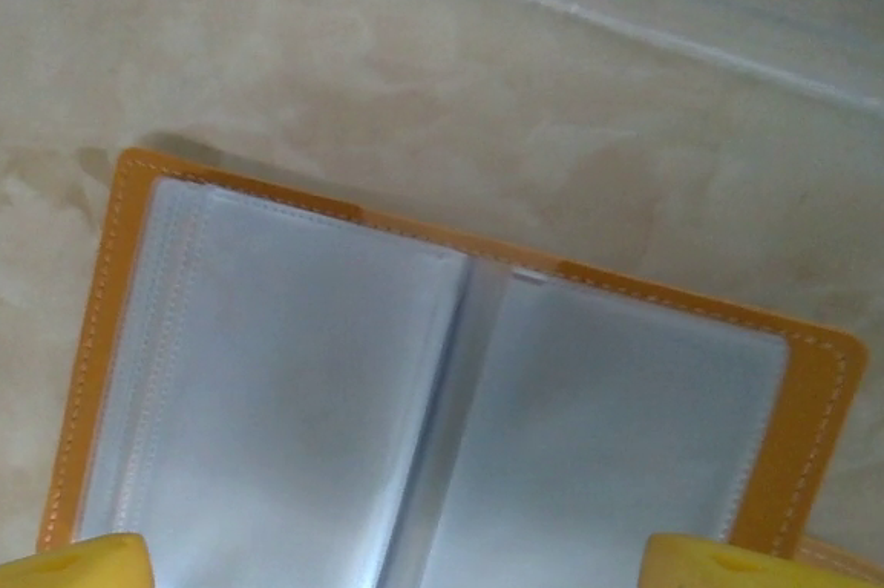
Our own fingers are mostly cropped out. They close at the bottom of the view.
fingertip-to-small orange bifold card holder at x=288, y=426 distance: 4.6 centimeters
